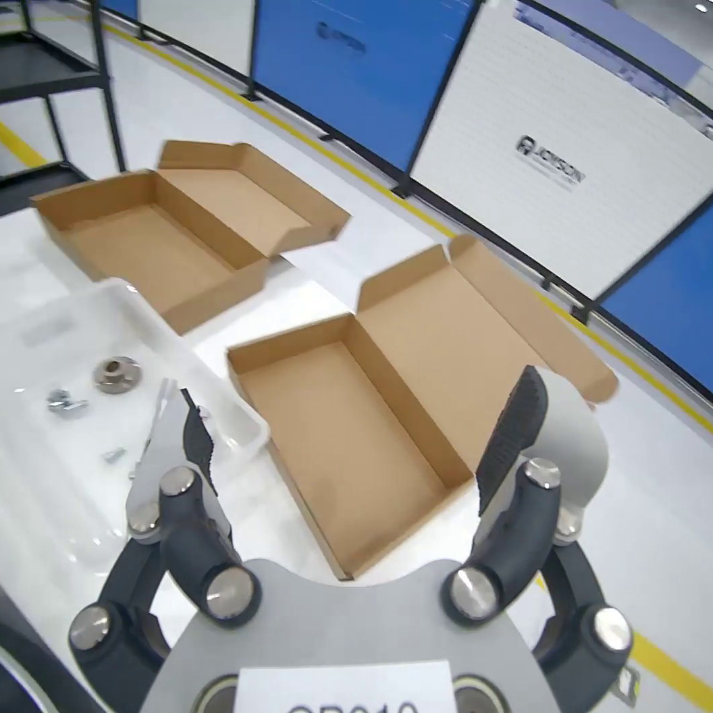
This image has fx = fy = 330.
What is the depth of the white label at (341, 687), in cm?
4.9
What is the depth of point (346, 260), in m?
1.384
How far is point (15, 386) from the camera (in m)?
0.379
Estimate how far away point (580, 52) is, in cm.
114.7
